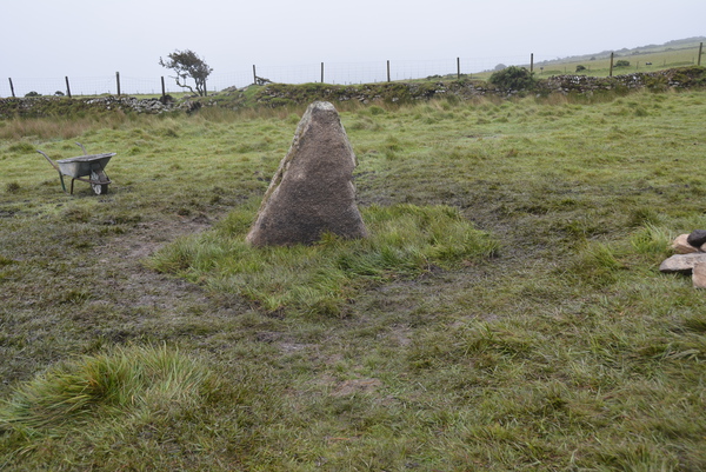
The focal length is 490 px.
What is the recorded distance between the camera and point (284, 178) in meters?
5.99

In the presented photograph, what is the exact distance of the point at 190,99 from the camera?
89.8ft

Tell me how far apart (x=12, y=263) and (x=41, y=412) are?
139 inches

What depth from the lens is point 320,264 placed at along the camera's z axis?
5168mm

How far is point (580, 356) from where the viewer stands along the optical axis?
2.91m

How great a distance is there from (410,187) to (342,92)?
741 inches

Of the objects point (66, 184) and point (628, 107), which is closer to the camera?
point (66, 184)

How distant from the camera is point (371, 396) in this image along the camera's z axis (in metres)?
2.96

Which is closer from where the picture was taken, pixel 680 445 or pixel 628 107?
pixel 680 445

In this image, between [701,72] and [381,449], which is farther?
[701,72]

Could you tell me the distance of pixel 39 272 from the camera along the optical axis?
16.8 feet

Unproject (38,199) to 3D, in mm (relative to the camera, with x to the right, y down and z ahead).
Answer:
(-5709, -662, 8867)

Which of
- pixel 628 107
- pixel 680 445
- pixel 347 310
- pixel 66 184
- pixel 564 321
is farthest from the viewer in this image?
pixel 628 107

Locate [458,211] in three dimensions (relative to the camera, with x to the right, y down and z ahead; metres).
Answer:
(1.47, -0.35, 6.84)

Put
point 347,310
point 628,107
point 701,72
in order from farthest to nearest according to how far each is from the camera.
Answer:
1. point 701,72
2. point 628,107
3. point 347,310

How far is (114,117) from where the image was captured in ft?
72.3

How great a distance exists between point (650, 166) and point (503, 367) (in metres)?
7.41

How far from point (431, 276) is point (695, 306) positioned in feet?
7.51

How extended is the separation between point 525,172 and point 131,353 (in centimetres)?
769

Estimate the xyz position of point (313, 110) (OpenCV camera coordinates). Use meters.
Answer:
(-0.50, -1.60, 6.20)

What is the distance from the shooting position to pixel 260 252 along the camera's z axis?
5.62 metres

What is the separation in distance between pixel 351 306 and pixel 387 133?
40.7ft

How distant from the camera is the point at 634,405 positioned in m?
2.32
